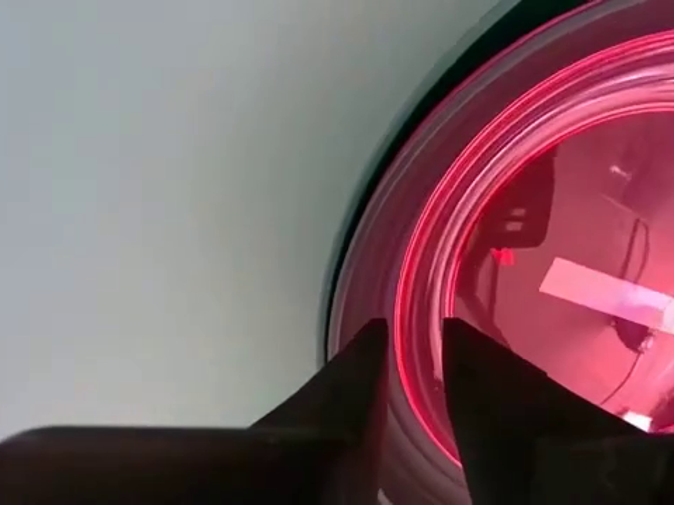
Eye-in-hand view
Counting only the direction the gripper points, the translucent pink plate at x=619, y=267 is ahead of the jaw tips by 0.033 meters.
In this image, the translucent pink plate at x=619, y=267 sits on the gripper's right.
